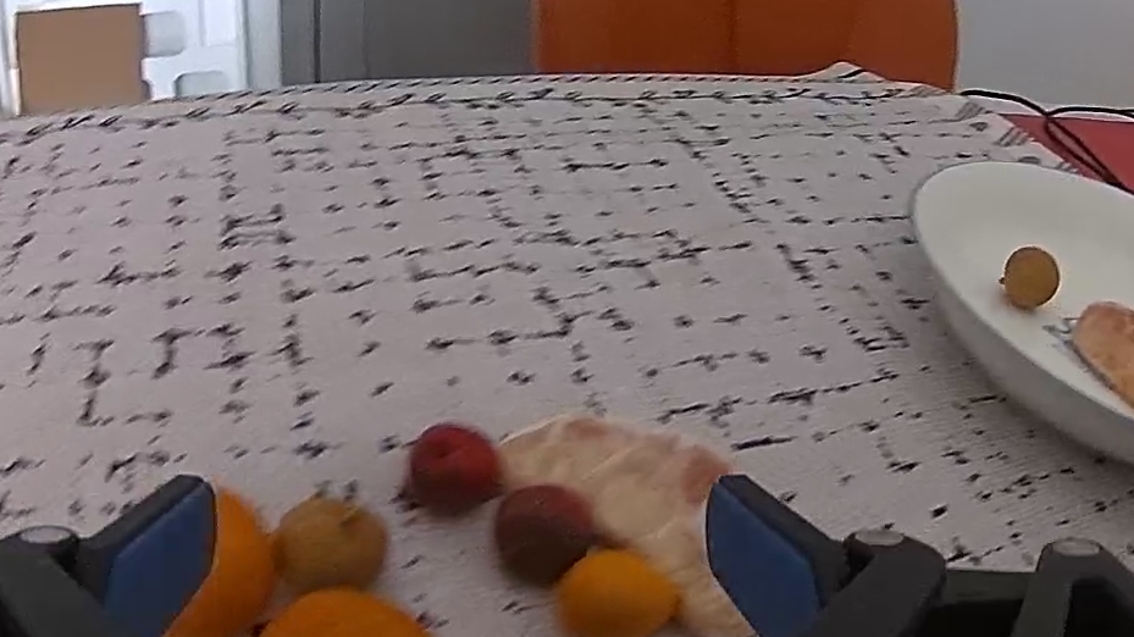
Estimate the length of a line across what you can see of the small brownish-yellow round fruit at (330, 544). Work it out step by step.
Physical size ≈ 2.7 cm
Edges: (274, 544), (386, 544)
Size in the image = 386 − 274 = 112 px
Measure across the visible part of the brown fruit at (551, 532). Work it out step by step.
Physical size ≈ 2.5 cm
Edges: (496, 548), (593, 521)
Size in the image = √((593 − 496)² + (548 − 521)²) = 101 px
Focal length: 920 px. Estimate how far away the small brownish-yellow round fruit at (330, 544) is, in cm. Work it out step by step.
Depth = focal length × physical size / size in the image = 920 × 2.7 / 112 = 22.2 cm
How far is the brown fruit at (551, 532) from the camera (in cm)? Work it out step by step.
Depth = focal length × physical size / size in the image = 920 × 2.5 / 101 = 22.8 cm
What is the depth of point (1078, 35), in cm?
93.2
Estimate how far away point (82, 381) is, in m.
0.27
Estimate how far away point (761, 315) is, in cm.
32.6
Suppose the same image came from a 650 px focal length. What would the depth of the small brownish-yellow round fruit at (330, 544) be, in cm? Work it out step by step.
Depth = focal length × physical size / size in the image = 650 × 2.7 / 112 = 15.7 cm
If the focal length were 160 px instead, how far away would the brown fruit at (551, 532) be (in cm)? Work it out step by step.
Depth = focal length × physical size / size in the image = 160 × 2.5 / 101 = 4.0 cm
